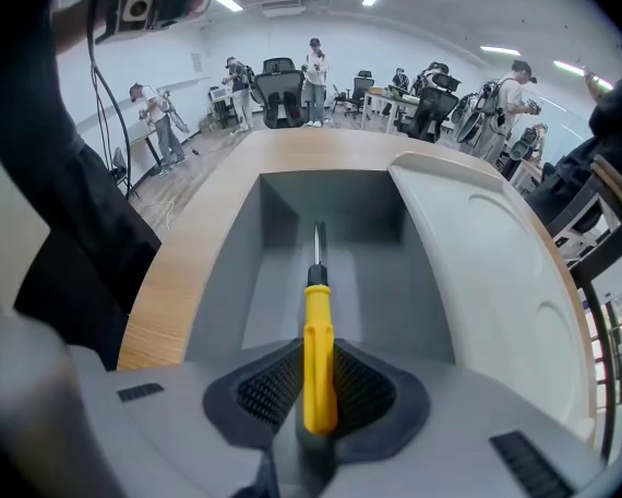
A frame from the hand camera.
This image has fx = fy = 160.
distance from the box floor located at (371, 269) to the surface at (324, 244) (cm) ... 5.0
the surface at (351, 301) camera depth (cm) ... 12.5
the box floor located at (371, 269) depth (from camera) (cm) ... 14.0
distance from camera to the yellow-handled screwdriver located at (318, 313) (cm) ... 11.0
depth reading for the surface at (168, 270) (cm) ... 15.5
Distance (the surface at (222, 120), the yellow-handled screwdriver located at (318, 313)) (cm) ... 469.1
